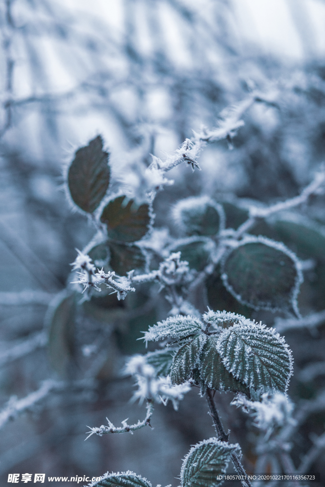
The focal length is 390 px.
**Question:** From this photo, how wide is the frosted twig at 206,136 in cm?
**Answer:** 0.7 cm.

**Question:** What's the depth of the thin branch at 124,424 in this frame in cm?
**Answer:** 17.9 cm.

